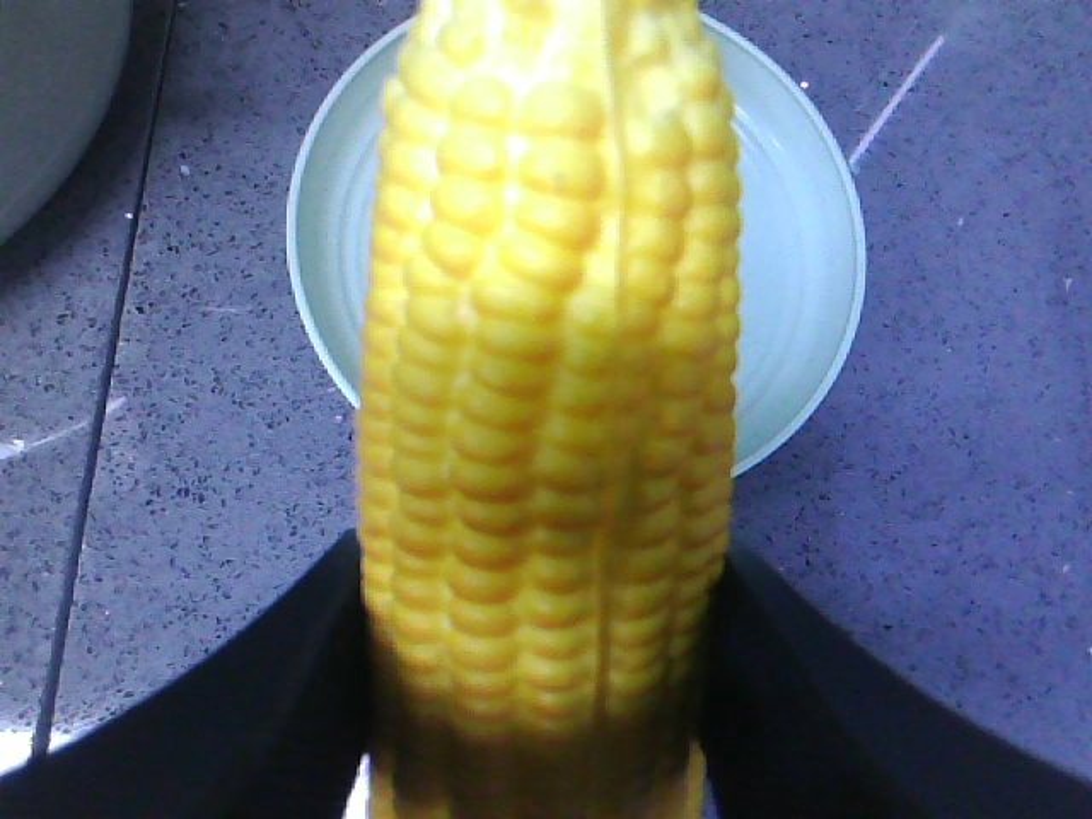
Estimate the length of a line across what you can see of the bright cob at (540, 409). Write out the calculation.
Real span: about 4.1 cm
Endpoints: (362, 409), (732, 409)
Apparent span = 732 - 362 = 370 px
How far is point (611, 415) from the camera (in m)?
0.085
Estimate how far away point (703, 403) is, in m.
0.090
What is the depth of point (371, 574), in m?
0.097
